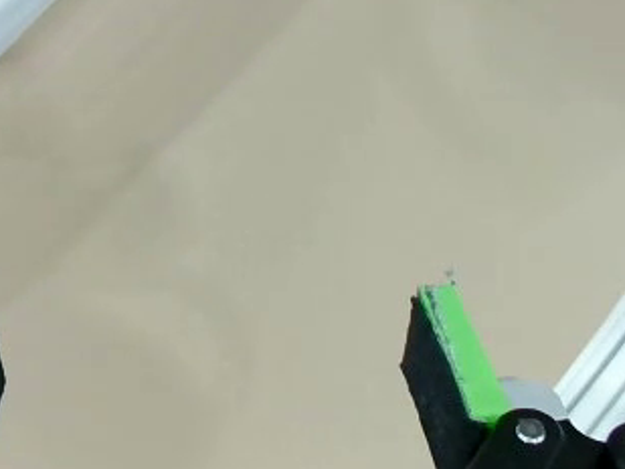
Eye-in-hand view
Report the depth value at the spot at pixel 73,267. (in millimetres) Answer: 390 millimetres
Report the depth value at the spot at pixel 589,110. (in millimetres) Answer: 436 millimetres
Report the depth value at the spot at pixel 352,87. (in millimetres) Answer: 417 millimetres
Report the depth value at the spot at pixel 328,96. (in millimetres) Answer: 415 millimetres
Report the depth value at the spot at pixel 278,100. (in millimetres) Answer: 411 millimetres
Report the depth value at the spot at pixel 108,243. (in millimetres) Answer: 394 millimetres
